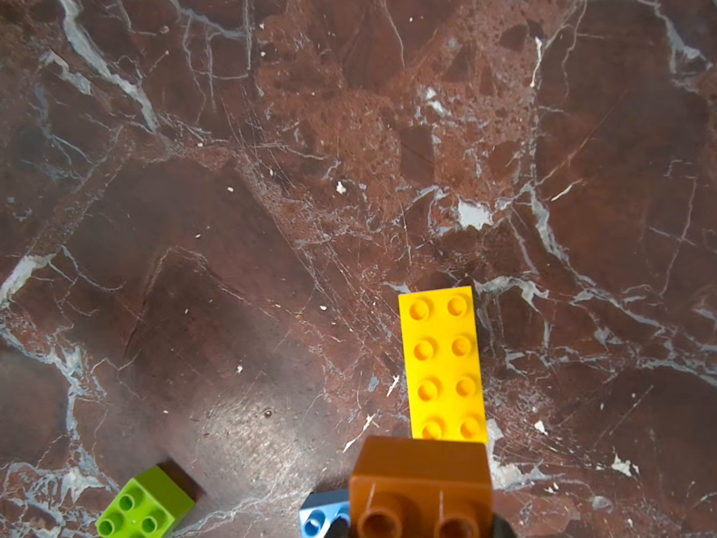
fingertip-to-small orange brick near [419, 521] distance: 1.1 centimeters
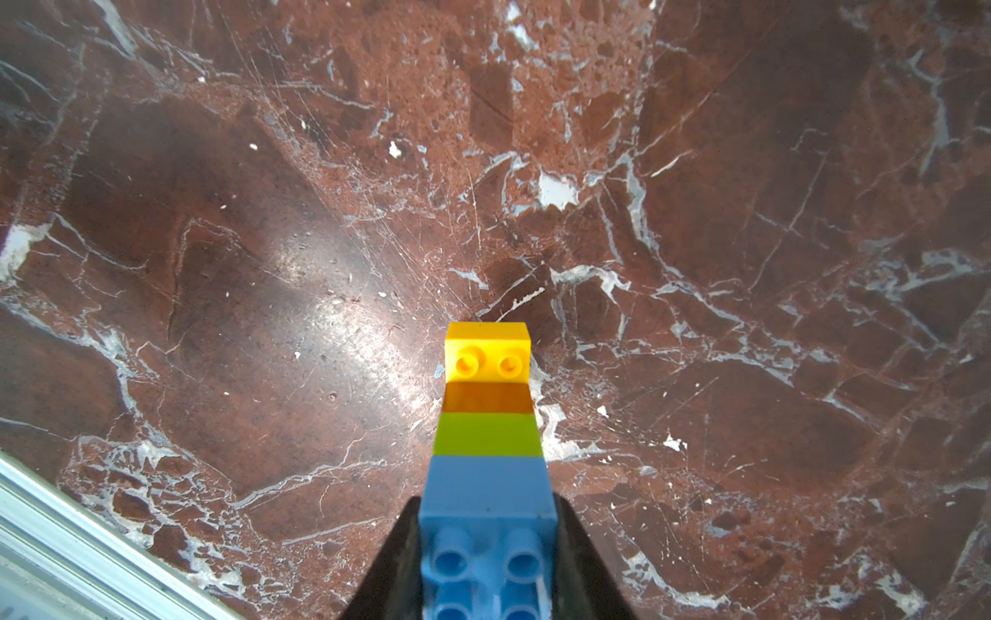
fingertip-to-top blue brick near [485, 484] distance: 1.3 centimeters
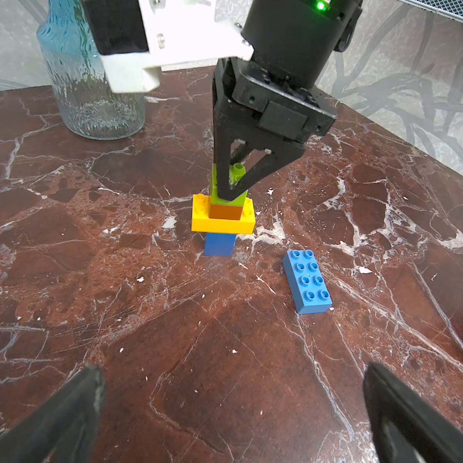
fingertip-to-long blue brick near [307, 281] distance: 19.4 centimeters
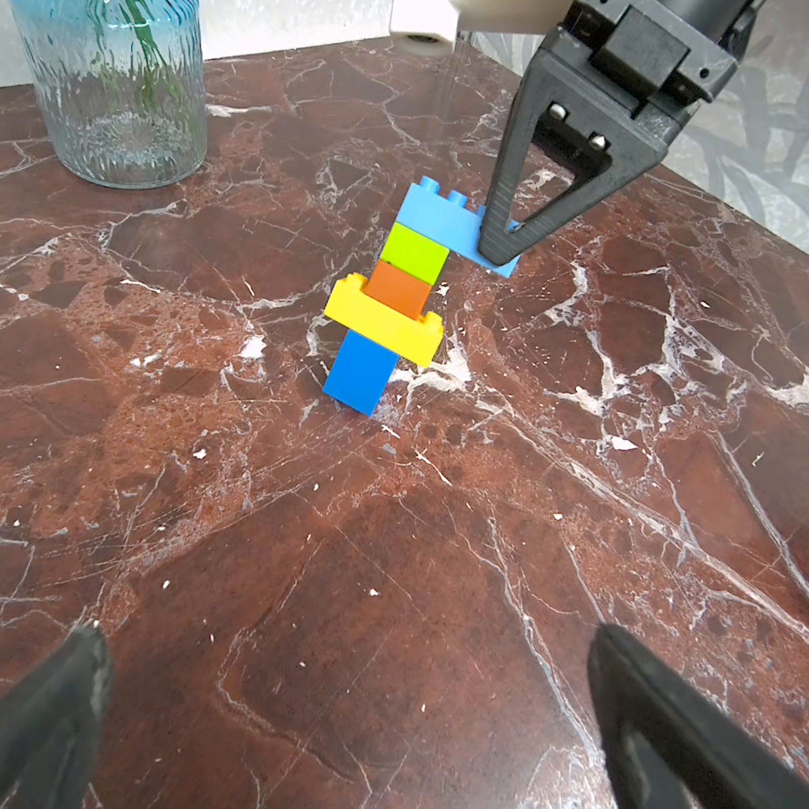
fingertip-to-lime green brick near [414, 249] distance: 19.3 centimeters
